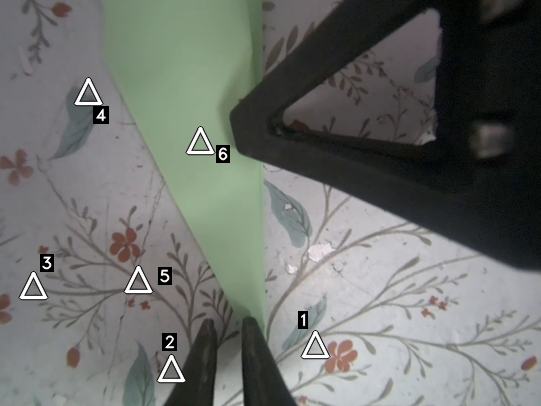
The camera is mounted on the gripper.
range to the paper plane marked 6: 0.09 m
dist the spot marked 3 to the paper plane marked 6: 0.09 m
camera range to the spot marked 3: 0.08 m
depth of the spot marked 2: 0.09 m
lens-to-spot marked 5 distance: 0.09 m
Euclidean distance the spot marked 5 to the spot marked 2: 0.04 m
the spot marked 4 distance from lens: 0.08 m
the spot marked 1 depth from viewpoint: 0.11 m
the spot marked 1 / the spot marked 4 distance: 0.14 m
